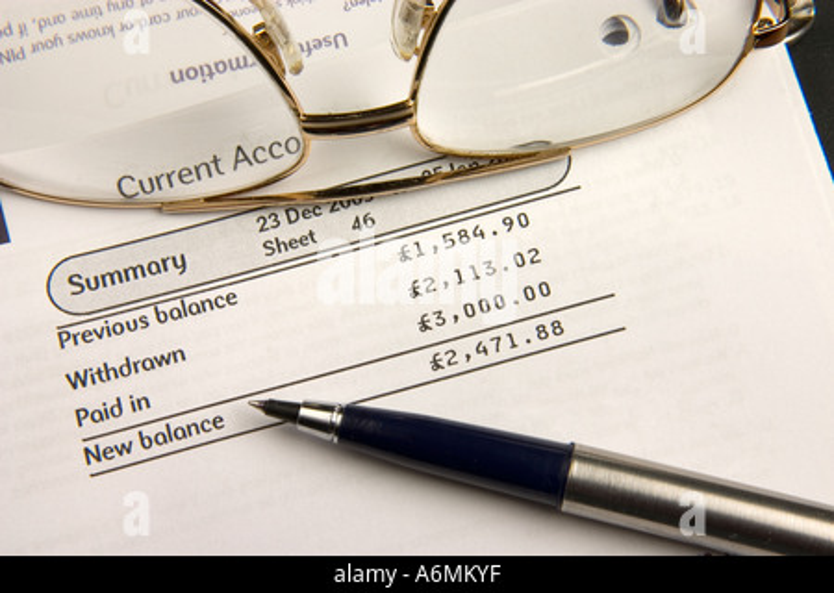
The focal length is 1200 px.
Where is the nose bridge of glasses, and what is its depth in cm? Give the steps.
Pixel: (358, 121)
Edge pixels: (303, 128), (412, 113)
Apparent size = sqrt((412 - 303)^2 + (128 - 113)^2) = 110 px
Physical size ≈ 1.9 cm
Distance from the camera = focal length * physical size / apparent size = 1200 * 1.9 / 110 = 20.7 cm
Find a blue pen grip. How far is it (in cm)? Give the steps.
Pixel: (462, 453)
Edge pixels: (341, 423), (566, 477)
Apparent size = sqrt((566 - 341)^2 + (477 - 423)^2) = 231 px
Physical size ≈ 3.8 cm
Distance from the camera = focal length * physical size / apparent size = 1200 * 3.8 / 231 = 19.7 cm
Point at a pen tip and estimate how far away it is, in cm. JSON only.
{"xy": [278, 410], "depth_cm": 20.1}
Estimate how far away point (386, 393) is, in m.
0.208
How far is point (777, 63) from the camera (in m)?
0.218
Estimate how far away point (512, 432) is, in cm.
20.5
